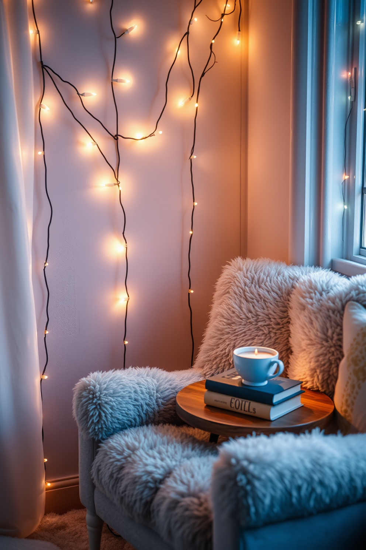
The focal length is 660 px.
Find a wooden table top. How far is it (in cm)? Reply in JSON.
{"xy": [247, 423], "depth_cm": 148.7}
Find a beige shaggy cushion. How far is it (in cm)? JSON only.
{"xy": [249, 311], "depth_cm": 189.6}
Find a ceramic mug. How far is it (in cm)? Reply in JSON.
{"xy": [256, 365], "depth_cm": 152.1}
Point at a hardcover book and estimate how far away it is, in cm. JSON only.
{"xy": [254, 393], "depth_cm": 150.9}
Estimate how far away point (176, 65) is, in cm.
221.9
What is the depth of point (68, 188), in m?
2.130
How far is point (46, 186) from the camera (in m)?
2.098
